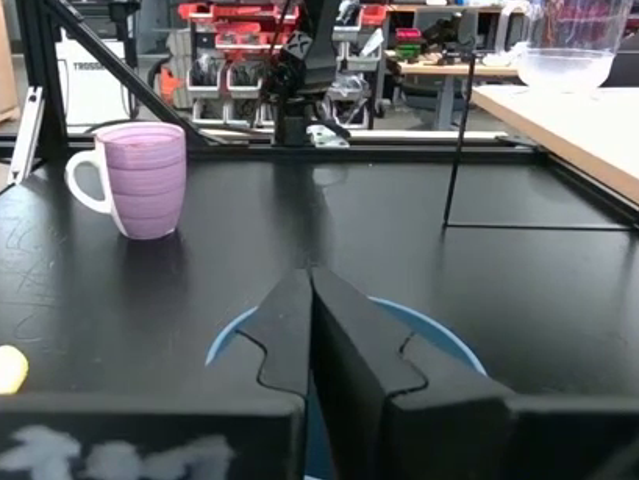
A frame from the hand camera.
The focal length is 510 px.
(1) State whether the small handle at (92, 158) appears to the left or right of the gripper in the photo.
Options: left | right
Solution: left
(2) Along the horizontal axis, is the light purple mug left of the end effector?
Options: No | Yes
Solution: Yes
